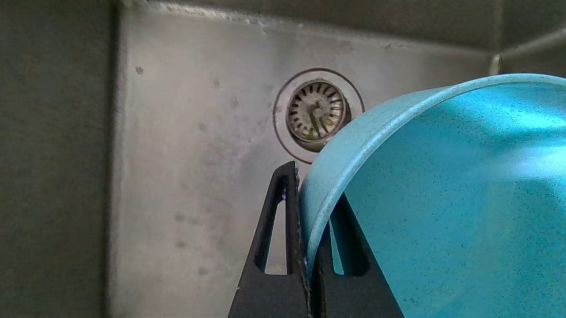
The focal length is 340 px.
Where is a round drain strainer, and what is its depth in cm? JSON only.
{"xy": [319, 104], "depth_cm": 38.5}
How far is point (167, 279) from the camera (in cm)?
38.3
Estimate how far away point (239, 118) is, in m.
0.377
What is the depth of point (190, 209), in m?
0.387
